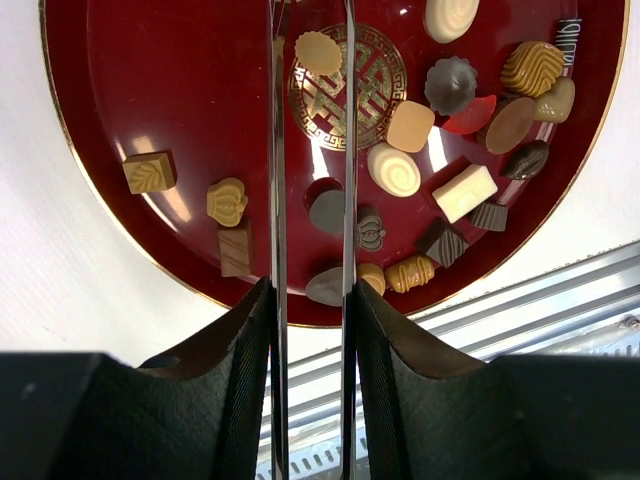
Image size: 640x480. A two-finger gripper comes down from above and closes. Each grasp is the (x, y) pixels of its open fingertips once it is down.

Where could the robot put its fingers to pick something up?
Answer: [[315, 10], [316, 96]]

